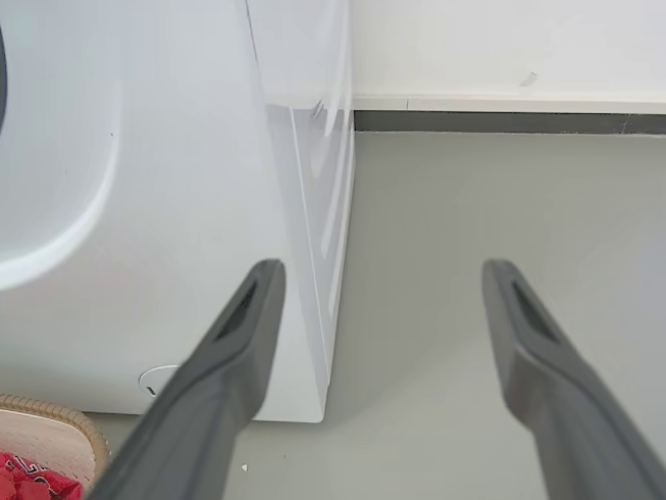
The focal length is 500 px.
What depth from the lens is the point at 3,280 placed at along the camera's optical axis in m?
0.401

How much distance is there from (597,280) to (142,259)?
0.580m

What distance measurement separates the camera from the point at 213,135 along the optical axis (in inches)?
11.03

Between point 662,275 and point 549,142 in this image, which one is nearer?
point 662,275

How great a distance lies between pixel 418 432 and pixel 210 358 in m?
0.507

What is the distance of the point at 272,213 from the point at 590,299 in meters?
0.505

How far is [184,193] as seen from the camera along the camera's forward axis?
313 mm

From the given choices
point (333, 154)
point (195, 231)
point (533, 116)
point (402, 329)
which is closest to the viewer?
point (195, 231)

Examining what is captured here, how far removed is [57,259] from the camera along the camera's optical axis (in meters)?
0.372

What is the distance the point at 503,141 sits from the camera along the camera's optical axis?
90.5 cm

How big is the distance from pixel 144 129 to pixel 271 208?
8.3 cm

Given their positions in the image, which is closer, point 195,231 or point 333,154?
point 195,231

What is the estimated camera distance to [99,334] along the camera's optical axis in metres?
0.438

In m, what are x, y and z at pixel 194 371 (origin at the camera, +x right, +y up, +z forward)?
(-0.022, -0.019, 0.083)

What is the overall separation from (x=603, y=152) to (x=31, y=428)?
35.59 inches

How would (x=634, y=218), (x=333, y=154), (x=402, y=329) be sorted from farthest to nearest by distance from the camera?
1. (x=634, y=218)
2. (x=402, y=329)
3. (x=333, y=154)

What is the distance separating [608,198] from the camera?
773 mm

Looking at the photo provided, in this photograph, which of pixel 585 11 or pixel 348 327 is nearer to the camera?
pixel 348 327

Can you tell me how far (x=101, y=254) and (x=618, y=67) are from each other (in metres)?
0.832

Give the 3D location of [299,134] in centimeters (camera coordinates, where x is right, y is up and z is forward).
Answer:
(-2.4, 8.3, 36.1)

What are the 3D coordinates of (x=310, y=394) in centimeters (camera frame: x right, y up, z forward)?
(-2.2, -13.8, 49.1)

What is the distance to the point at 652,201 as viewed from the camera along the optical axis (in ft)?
2.496

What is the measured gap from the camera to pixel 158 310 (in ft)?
1.331
